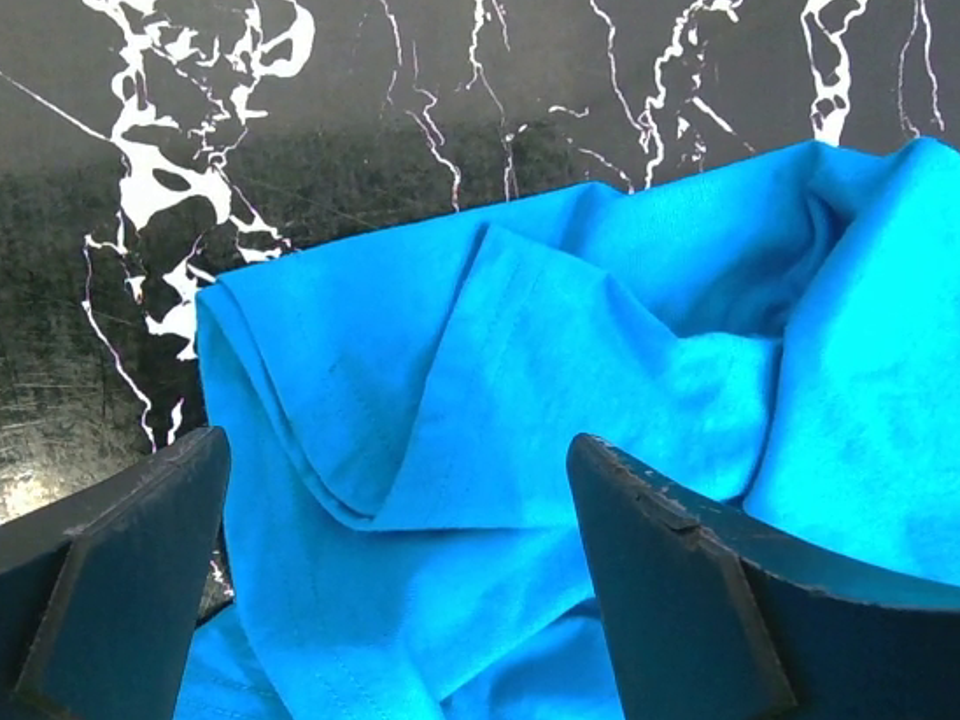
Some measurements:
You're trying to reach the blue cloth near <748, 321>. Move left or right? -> right
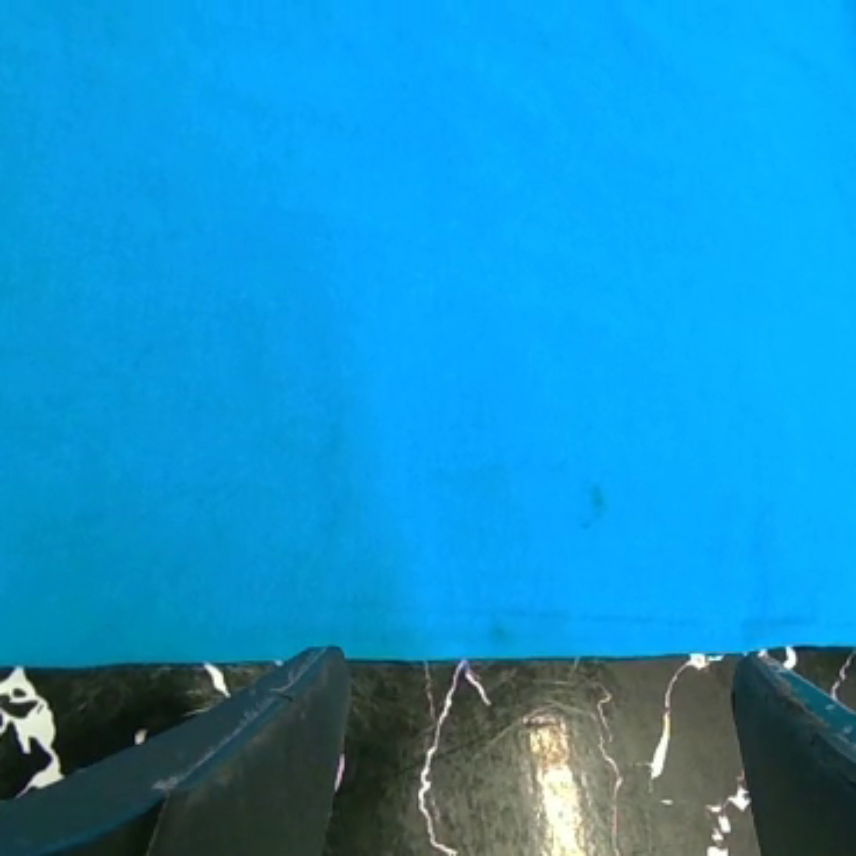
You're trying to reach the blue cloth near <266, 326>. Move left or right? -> left
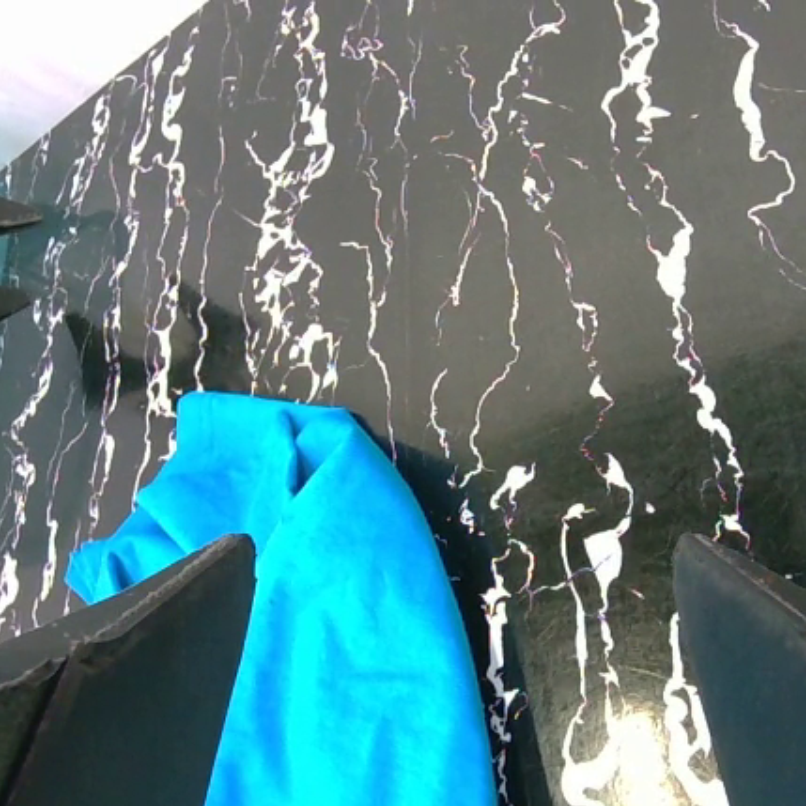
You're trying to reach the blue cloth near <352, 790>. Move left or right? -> left
